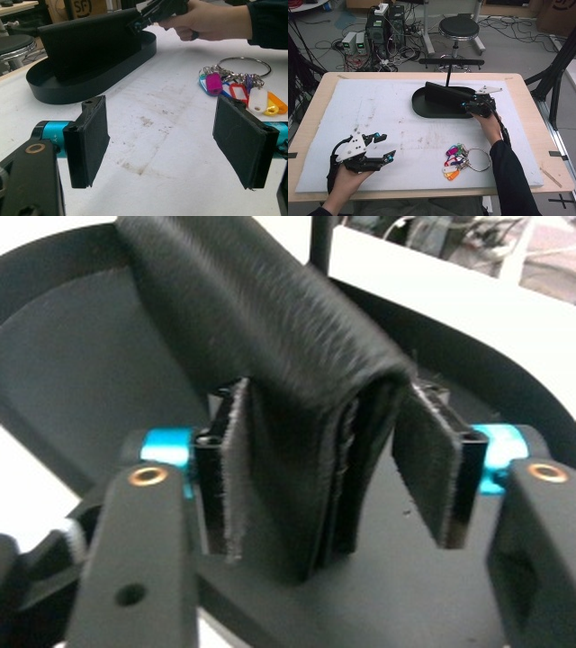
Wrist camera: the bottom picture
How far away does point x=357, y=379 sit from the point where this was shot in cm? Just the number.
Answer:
8.4
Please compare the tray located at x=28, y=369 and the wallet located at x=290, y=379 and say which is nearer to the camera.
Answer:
wallet
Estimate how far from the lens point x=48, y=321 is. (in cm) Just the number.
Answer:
21.8
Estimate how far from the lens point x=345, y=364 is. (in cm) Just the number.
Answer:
8.6
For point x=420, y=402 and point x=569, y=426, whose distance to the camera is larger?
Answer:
point x=569, y=426
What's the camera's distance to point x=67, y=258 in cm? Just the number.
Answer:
23.2
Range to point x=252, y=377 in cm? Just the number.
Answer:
10.9
